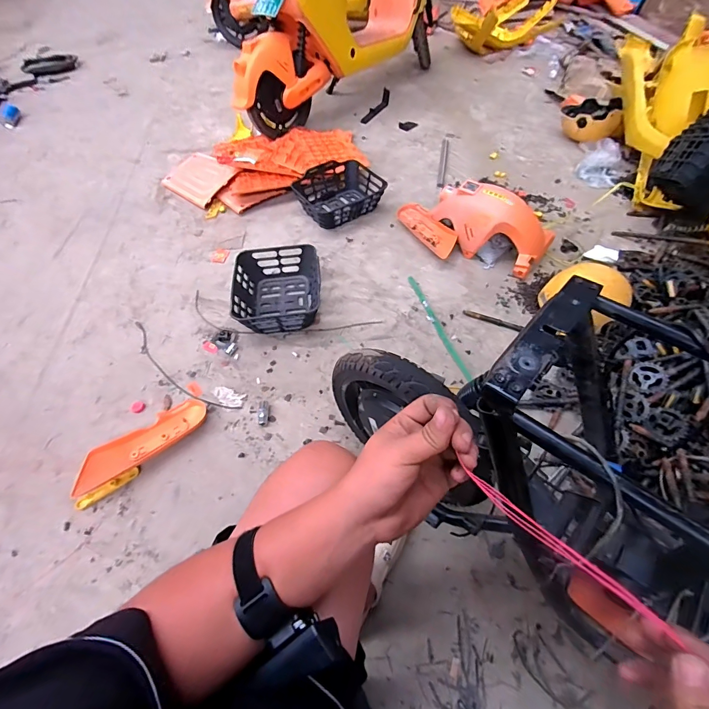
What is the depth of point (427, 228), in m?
1.50
